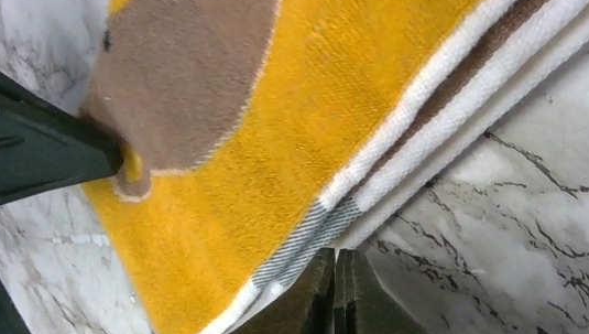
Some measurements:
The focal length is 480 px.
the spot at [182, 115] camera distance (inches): 7.3
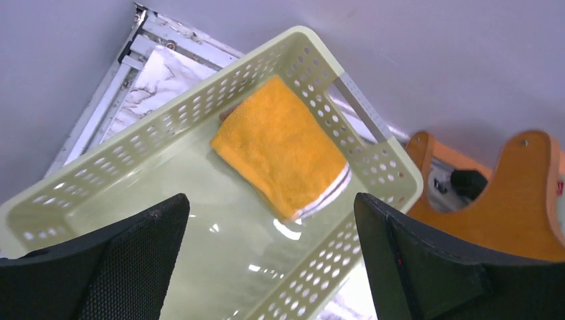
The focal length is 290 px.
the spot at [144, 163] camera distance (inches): 11.3
